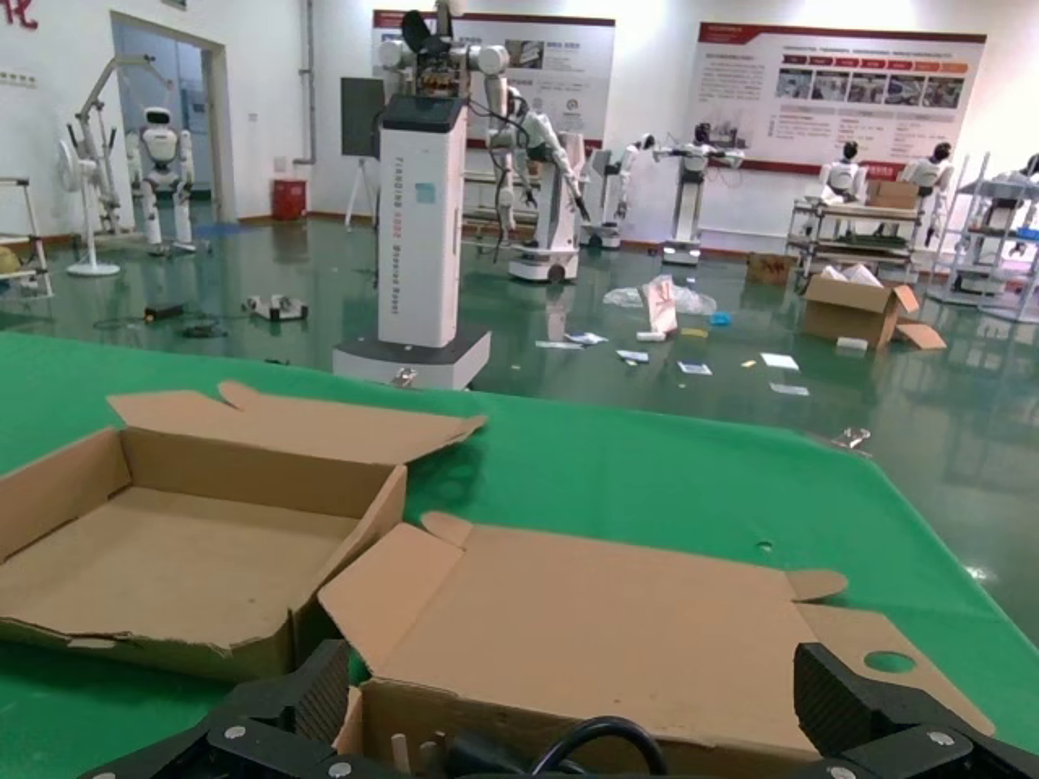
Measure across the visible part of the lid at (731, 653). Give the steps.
Physical span ≈ 36.4 cm
Endpoints: (322, 593), (955, 687)
Span in the image = √((955 − 322)² + (687 − 593)²) = 640 px
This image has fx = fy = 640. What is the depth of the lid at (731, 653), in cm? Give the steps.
Depth = focal length × physical span / span in the image = 640 × 36.4 / 640 = 36.4 cm
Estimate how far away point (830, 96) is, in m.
6.154
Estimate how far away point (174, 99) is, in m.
5.827
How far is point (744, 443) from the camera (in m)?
0.707
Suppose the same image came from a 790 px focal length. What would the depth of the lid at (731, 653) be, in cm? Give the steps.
Depth = focal length × physical span / span in the image = 790 × 36.4 / 640 = 44.9 cm
